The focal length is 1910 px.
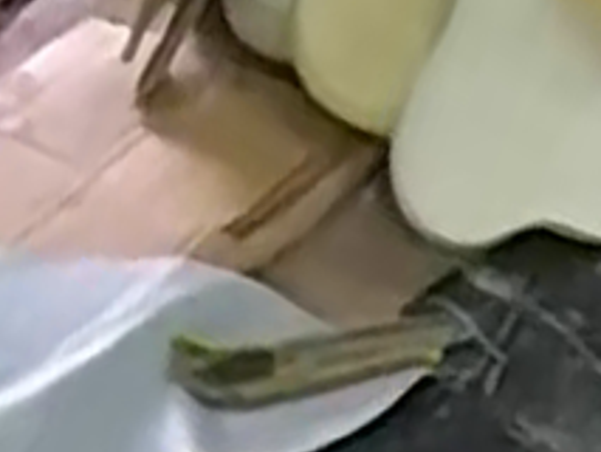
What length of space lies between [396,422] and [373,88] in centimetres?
21.5

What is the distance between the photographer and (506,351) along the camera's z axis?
100.2 cm

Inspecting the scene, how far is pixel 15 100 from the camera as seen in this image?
1.217 metres

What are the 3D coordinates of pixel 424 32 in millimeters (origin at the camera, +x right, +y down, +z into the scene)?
(72, -112, 1110)

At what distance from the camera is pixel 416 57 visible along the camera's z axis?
3.608ft

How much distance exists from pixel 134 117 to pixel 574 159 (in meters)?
0.294

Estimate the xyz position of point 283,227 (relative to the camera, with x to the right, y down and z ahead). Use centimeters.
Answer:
(-0.9, 0.1, 109.2)

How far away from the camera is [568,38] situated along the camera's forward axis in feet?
3.454

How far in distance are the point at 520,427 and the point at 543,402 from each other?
20 millimetres

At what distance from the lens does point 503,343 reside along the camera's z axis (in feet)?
3.304

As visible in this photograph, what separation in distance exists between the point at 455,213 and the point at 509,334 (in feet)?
0.250

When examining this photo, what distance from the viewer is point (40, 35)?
133.6cm

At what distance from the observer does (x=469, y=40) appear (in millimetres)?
1055

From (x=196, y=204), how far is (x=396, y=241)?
173mm

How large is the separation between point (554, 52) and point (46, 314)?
30.9 cm

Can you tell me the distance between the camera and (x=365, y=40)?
1101 millimetres

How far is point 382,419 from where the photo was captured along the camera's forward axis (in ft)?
3.231

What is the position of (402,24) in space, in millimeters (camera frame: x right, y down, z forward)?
(58, -117, 1106)
